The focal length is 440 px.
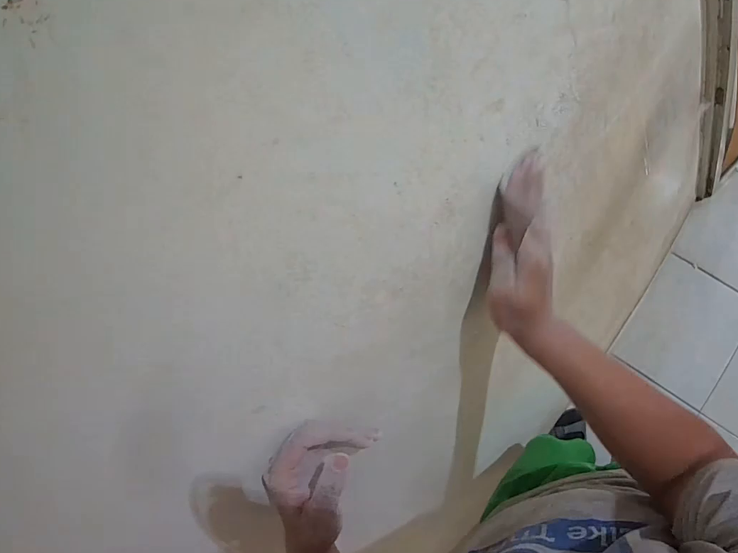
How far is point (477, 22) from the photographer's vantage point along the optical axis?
25.6 cm

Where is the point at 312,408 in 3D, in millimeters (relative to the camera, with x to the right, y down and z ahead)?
(-52, 114, 368)

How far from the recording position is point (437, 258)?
14.61 inches

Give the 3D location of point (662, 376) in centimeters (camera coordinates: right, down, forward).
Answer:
(86.7, 31.4, 107.1)

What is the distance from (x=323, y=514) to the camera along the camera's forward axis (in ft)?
1.045

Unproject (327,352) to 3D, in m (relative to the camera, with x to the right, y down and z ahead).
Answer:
(-0.033, 0.060, 0.344)

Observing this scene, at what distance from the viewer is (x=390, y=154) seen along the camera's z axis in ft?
0.917

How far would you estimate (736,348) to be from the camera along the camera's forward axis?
0.934 m

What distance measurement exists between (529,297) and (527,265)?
0.031 meters

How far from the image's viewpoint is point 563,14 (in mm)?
303

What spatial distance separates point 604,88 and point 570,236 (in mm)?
213

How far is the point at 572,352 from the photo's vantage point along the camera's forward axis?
388 millimetres

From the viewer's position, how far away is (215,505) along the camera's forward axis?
1.135 feet

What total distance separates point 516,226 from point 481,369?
25.2 centimetres

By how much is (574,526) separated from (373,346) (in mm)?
264

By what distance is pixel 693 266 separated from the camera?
1064 mm
